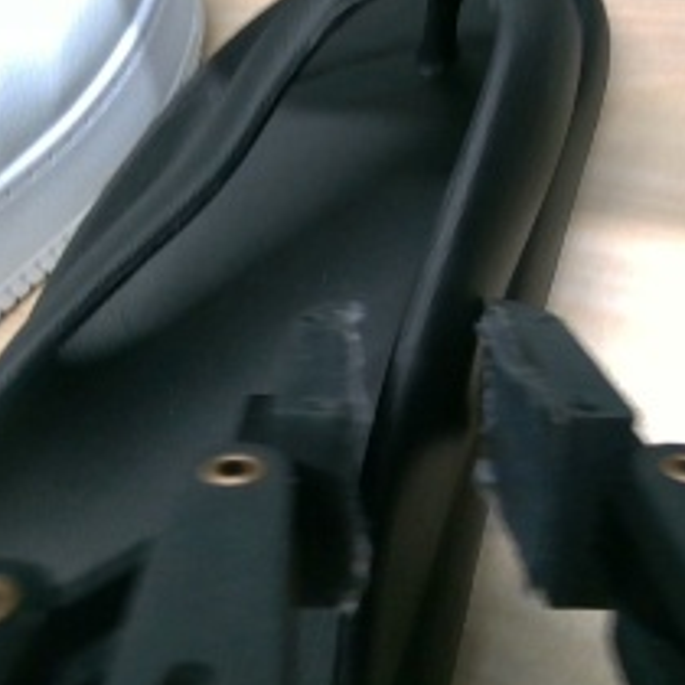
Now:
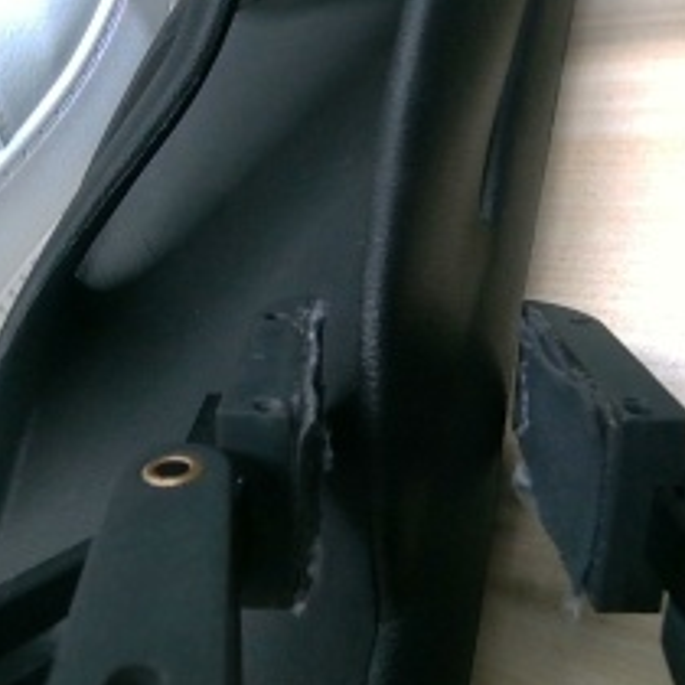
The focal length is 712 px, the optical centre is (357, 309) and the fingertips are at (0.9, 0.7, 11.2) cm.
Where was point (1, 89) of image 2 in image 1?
out of view
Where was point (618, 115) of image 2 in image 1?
[606, 287]
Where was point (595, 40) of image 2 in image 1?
[594, 209]
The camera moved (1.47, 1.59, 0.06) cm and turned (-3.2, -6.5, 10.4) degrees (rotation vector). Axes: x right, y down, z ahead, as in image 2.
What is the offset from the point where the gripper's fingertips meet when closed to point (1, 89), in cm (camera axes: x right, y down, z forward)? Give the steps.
Match in image 1: out of view, so can't triangulate
Depth by eye ~ 18.0 cm
Right of the camera = (x - centre x) * depth / focal length = (1 - 357) * 18.0 / 712 = -9.0 cm
Down from the camera = (y - centre y) * depth / focal length = (89 - 309) * 18.0 / 712 = -5.6 cm
Offset = (right, down, depth) - fingertips = (-9.0, -5.6, 18.0) - (0.9, 0.7, 11.2) = (-9.9, -6.3, 6.8) cm
Between the fingers? no
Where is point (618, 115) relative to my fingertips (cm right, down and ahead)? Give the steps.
Match in image 1: (606, 287)
Lens distortion: small
Without the rotation = (606, 287) rotated by (3.2, 6.5, -10.4) degrees = (690, 191)
Disparity in y = 191 - 115 = 76 px
Pixels from centre = 191 - 309 = -118 px
Depth = (focal length * move down - pixels from centre * move ahead) / disparity = (712 * 1.59 - (-118) * 0.06) / 76 = (1132.08 - (-7.08)) / 76 = 1139.16 / 76 = 15.0 cm
Right of the camera = (x - centre x) * depth / focal length = (618 - 357) * 15.0 / 712 = 5.5 cm
Down from the camera = (y - centre y) * depth / focal length = (115 - 309) * 15.0 / 712 = -4.1 cm
Offset = (right, down, depth) - fingertips = (5.5, -4.1, 15.0) - (0.9, 0.7, 11.2) = (4.6, -4.8, 3.8) cm
Between the fingers? no
